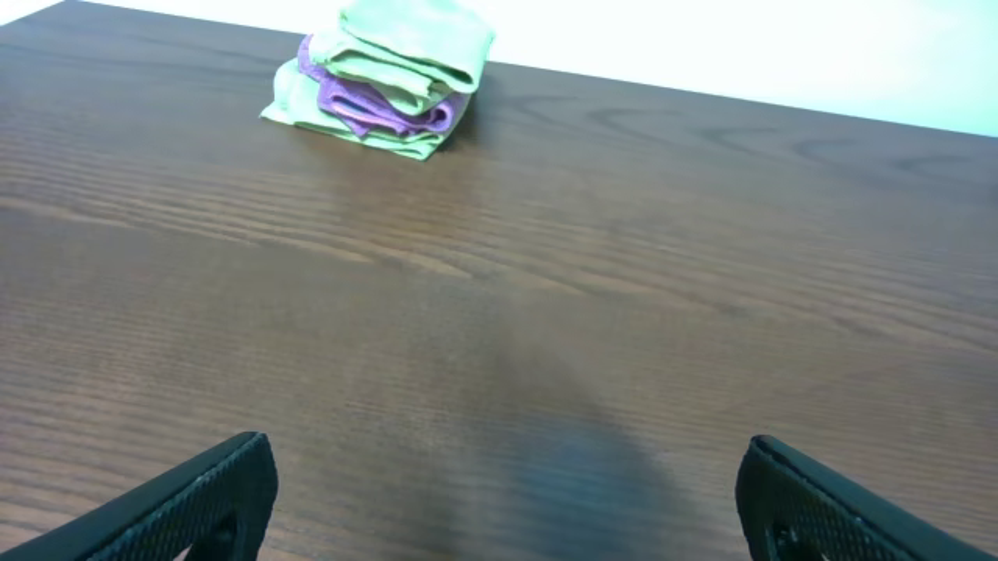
What lateral correction lines the TCP up with the purple cloth seen at x=371, y=106? 99 mm left
After going 760 mm forward, am I still short of the purple cloth seen at x=371, y=106? Answer yes or no. no
vertical offset, wrist-cam image, gripper line to the purple cloth seen at x=371, y=106 23 mm up
